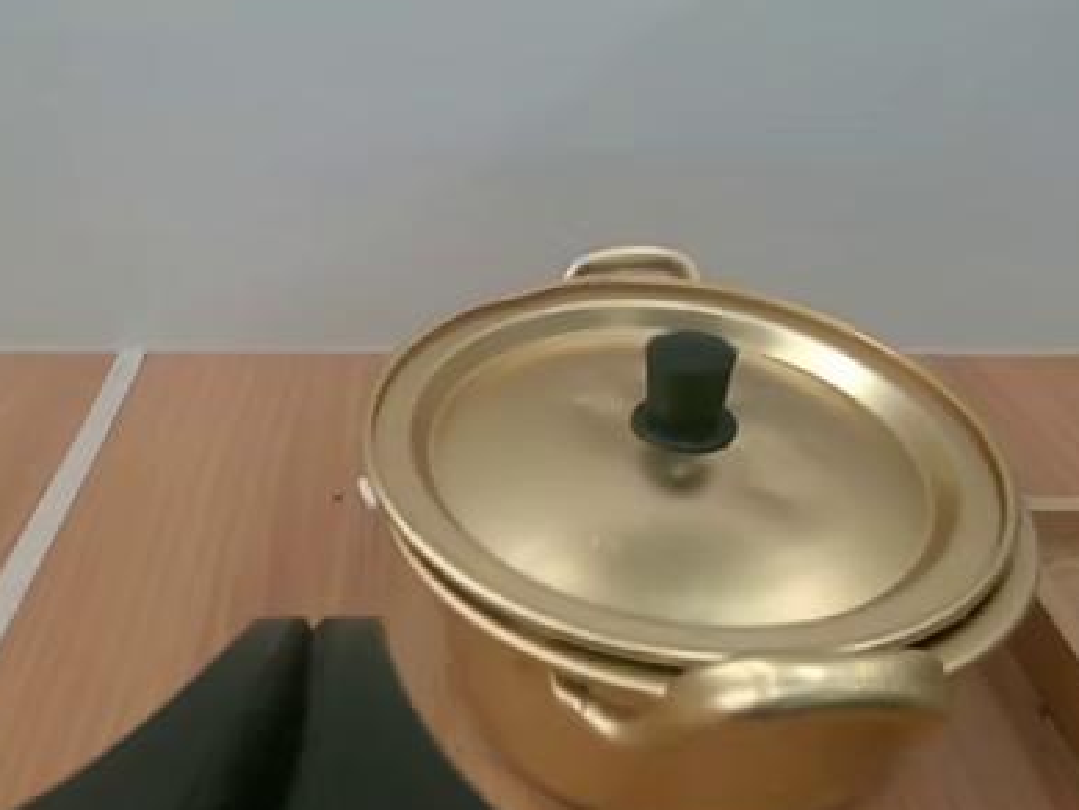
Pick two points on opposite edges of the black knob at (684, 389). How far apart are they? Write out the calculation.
Actual size ~ 3.1 cm
Edge pixels: (684, 333), (684, 451)
Apparent size = 451 - 333 = 118 px
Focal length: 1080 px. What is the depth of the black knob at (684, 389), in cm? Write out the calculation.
Depth = focal length * actual size / apparent size = 1080 * 3.1 / 118 = 28.4 cm
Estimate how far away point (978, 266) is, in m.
0.476
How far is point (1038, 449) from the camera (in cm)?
42.6
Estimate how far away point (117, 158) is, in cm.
45.9
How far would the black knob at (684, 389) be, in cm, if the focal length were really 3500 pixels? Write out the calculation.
Depth = focal length * actual size / apparent size = 3500 * 3.1 / 118 = 91.9 cm
